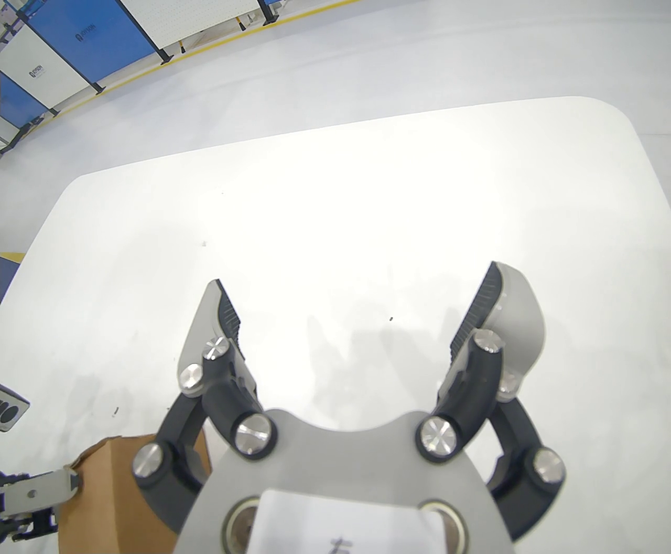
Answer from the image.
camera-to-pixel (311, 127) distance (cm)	154
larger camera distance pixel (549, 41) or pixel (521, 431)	pixel (549, 41)
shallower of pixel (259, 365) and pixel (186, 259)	pixel (259, 365)
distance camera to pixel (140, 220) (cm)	39
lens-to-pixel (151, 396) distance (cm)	25
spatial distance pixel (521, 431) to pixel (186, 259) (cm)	36
